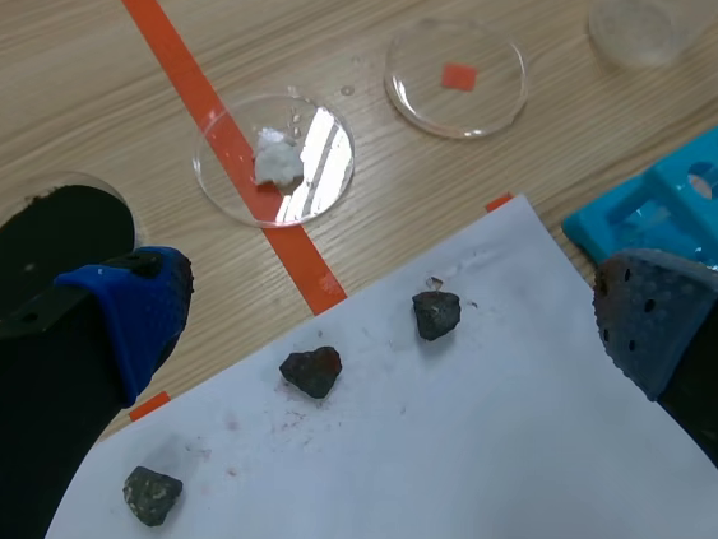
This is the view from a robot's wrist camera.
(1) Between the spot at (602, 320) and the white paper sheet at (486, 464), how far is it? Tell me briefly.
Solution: Somewhere around 160 millimeters.
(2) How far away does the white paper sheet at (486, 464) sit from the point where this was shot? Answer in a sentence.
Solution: It's 241 millimeters away.
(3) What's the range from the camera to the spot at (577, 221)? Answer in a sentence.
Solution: It's 276 millimeters away.
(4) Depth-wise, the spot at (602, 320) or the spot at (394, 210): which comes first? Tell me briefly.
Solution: Looks like the spot at (602, 320).
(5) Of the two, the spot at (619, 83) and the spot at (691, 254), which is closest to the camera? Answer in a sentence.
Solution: That would be the spot at (691, 254).
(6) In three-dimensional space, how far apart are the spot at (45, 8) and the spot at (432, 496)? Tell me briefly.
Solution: Just about 379 millimeters.
